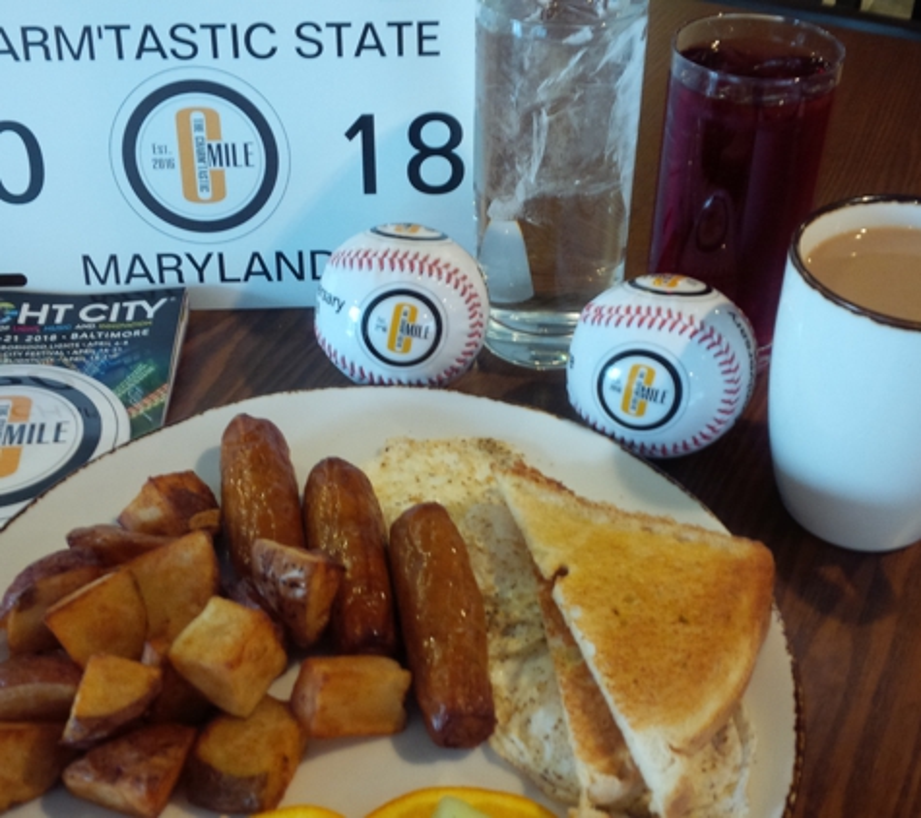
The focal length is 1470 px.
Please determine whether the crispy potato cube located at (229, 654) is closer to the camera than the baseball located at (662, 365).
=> Yes
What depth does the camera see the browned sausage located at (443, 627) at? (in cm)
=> ~50.3 centimeters
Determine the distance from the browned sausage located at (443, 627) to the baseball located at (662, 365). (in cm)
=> ~13.8 centimeters
